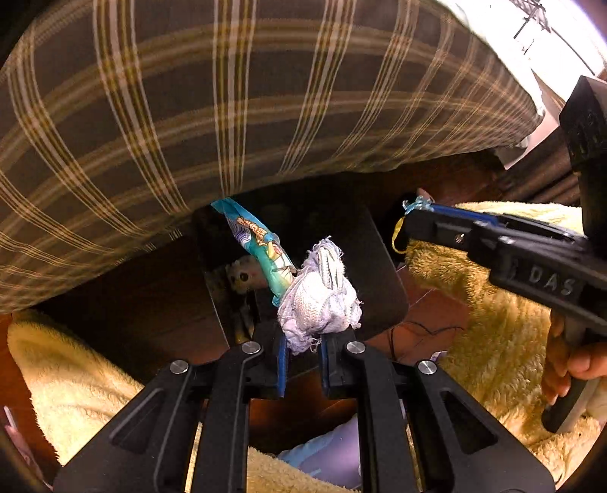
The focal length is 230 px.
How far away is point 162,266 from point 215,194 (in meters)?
0.33

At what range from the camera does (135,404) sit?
0.141ft

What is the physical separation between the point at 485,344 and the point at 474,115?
0.851 ft

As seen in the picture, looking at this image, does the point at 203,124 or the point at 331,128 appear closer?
the point at 203,124

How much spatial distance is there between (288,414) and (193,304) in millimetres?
291

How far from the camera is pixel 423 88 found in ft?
0.35

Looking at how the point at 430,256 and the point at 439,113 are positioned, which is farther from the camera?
the point at 430,256

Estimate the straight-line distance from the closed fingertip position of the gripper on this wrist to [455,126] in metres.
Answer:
0.22

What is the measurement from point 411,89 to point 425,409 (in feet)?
0.51

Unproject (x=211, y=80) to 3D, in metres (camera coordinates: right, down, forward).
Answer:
(-0.032, -0.057, 0.062)

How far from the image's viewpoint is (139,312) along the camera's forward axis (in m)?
0.34

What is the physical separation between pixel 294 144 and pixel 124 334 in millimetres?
448

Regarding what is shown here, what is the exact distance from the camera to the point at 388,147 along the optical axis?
0.17m

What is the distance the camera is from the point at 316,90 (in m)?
0.09

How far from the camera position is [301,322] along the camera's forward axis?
9.0 cm

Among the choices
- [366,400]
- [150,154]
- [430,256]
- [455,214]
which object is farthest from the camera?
[430,256]

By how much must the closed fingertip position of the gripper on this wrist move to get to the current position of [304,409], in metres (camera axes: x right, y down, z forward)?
(0.000, 0.306, 0.265)

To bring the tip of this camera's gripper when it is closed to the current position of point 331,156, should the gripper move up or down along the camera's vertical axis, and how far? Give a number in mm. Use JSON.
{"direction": "up", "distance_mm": 92}

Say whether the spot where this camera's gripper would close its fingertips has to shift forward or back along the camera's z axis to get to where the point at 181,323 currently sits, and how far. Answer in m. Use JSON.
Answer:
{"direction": "forward", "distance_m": 0.230}

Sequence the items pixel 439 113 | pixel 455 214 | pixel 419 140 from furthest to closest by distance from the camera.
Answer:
pixel 419 140 > pixel 439 113 > pixel 455 214

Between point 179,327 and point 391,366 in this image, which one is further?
point 179,327

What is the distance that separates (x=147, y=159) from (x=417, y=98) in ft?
0.51

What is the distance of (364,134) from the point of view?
13.0cm

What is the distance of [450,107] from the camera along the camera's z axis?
0.457ft

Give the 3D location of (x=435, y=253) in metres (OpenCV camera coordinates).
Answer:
(0.204, 0.015, 0.324)

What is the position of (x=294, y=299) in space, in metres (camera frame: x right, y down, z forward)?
(-0.004, 0.023, 0.096)

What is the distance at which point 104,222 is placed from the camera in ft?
0.31
